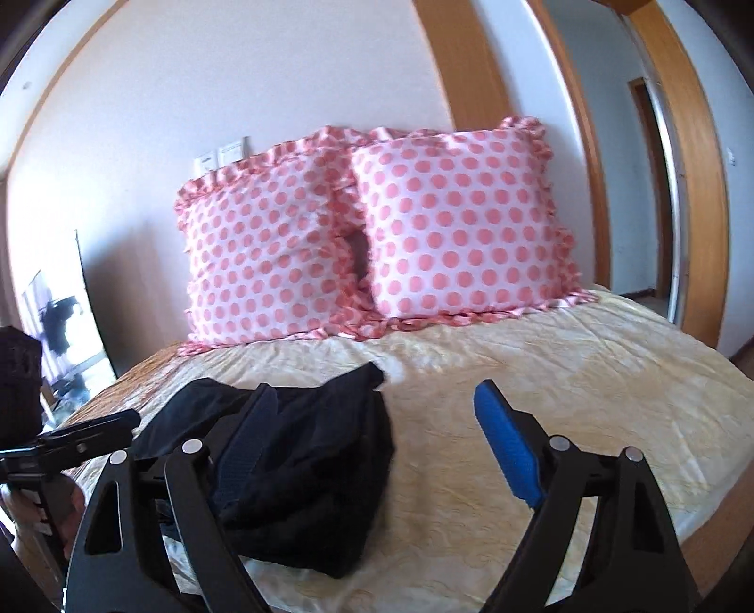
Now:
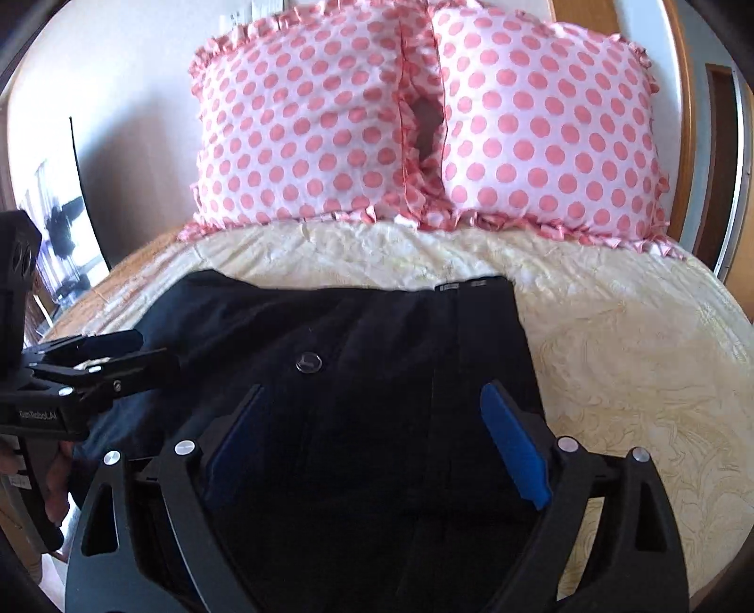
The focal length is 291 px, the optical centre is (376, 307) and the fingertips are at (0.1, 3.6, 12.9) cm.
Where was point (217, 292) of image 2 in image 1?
[212, 390]
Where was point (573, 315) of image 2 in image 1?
[455, 382]
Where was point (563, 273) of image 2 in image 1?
[457, 352]
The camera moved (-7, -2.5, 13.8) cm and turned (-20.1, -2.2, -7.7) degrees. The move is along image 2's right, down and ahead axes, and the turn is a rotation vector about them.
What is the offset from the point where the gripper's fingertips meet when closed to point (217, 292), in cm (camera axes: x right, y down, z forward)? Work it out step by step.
Same point in image 1: (212, 390)
Lens distortion: too large to triangulate
Depth ≈ 22.3 cm
Right of the camera ≈ -13.6 cm
Down from the camera ≈ -1.2 cm
From the fingertips = (right, down, depth) − fingertips = (-13.6, -1.2, 22.3) − (0.1, 3.6, 12.9) = (-13.7, -4.8, 9.4) cm
Would closing now pinch that exact spot? no
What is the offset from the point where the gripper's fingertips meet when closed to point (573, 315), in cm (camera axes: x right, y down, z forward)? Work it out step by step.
Same point in image 1: (455, 382)
Lens distortion: too large to triangulate
Depth ≈ 21.8 cm
Right of the camera ≈ 17.6 cm
Down from the camera ≈ 0.7 cm
From the fingertips = (right, down, depth) − fingertips = (17.6, 0.7, 21.8) − (0.1, 3.6, 12.9) = (17.5, -2.9, 8.9) cm
Would closing now pinch that exact spot? no
